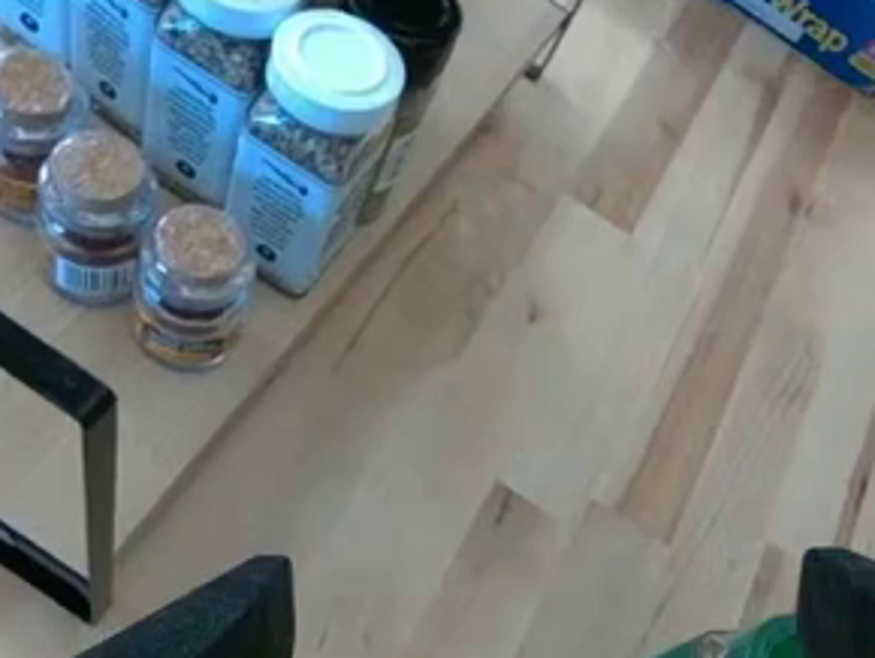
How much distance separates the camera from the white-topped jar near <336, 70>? 13 in.
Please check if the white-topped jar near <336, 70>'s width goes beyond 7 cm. No.
